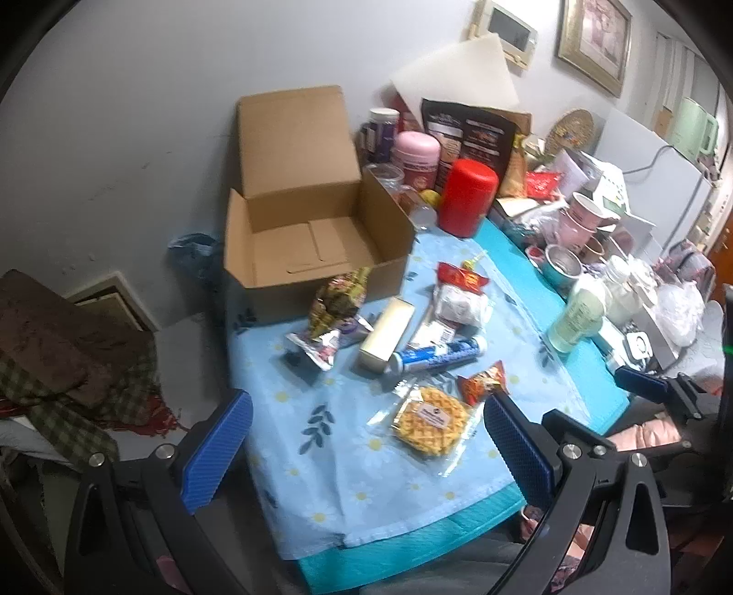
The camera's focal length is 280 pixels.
real distance the surface at (473, 508) to the surface at (536, 232) = 53.3 cm.
distance between the surface at (265, 445) and the surface at (220, 249) = 44.7 cm.
the surface at (440, 282) distance from lens = 46.0 cm.
nearest pick (the surface at (238, 219), the surface at (473, 508)) = The surface at (473, 508).
camera-to-surface at (220, 249) distance = 55.9 cm.
